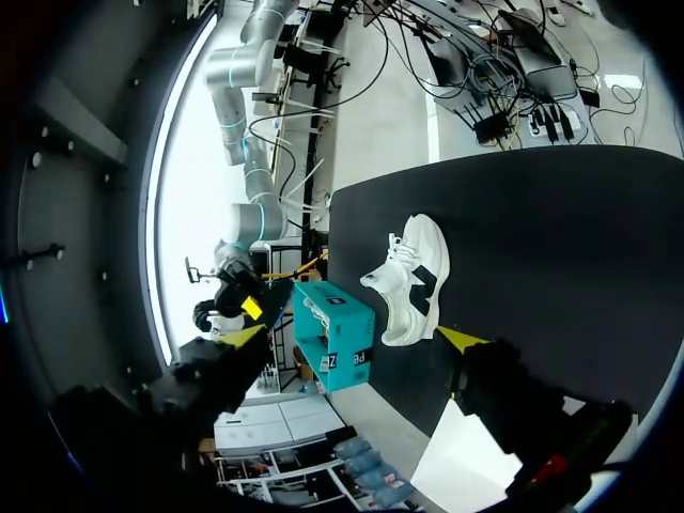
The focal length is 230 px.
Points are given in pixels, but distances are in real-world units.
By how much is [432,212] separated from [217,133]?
11.454 feet

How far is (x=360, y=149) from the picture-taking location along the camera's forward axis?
2232 millimetres

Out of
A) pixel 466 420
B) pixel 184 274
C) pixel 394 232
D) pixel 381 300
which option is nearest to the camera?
pixel 466 420

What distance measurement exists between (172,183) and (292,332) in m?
3.089

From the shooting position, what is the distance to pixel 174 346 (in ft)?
8.555

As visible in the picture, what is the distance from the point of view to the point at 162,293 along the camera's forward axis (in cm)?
249.9

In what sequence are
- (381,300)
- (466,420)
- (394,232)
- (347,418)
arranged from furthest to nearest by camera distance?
1. (347,418)
2. (381,300)
3. (394,232)
4. (466,420)

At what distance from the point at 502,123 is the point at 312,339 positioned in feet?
4.588

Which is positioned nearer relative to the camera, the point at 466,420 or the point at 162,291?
the point at 466,420

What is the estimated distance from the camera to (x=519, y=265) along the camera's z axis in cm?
30.0

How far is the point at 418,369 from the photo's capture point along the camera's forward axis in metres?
0.502

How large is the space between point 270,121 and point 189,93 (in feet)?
5.207

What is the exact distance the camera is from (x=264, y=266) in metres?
2.842

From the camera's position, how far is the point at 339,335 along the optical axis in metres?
0.623

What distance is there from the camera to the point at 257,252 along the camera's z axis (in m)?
2.799

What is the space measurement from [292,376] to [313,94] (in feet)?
16.392

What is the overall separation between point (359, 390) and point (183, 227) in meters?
3.205

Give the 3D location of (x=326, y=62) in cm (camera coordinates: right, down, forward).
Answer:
(-37.5, -297.8, 266.7)

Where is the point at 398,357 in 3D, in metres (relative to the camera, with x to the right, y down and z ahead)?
(0.137, 0.309, 0.576)

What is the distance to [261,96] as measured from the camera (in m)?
2.522

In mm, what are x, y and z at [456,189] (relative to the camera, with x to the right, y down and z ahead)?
(221, -122, 418)

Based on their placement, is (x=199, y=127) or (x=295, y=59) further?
(x=199, y=127)

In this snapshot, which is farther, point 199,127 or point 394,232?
point 199,127
